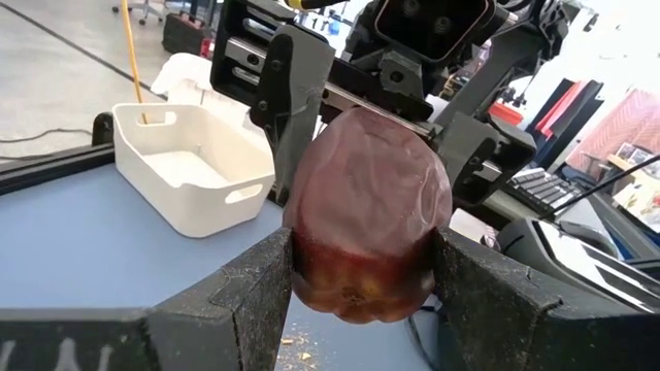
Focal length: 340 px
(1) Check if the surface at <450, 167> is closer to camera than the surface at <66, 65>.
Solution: yes
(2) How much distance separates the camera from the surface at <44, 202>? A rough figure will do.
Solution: 14 inches
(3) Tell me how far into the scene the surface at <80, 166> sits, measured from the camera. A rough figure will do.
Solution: 16 inches
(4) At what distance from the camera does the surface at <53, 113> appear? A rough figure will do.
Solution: 73 inches
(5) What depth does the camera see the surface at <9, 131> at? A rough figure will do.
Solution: 64 inches
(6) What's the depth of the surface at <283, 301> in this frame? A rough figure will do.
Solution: 4 inches
